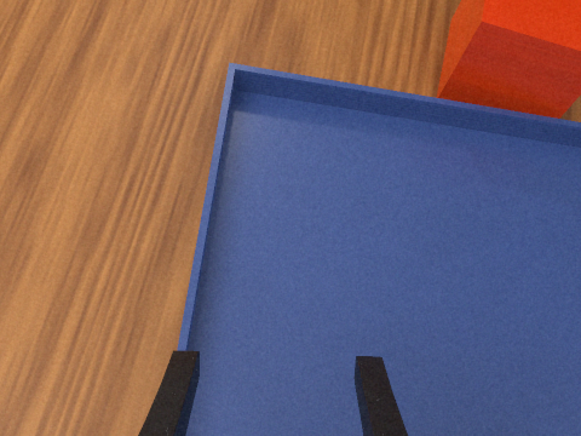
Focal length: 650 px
Based on this photo, what's the distance between the tray at (430, 267) and the spot at pixel (333, 221)?
=> about 44 millimetres
At what distance from the camera does the tray at (430, 267) appear?
=> about 264 millimetres
Distance of the cube at (525, 53) from the lens?
=> about 266 millimetres
What's the range from the camera to the spot at pixel (333, 221)?
=> about 267 millimetres
At what distance from the camera does the spot at pixel (531, 108) appear?
=> about 293 millimetres
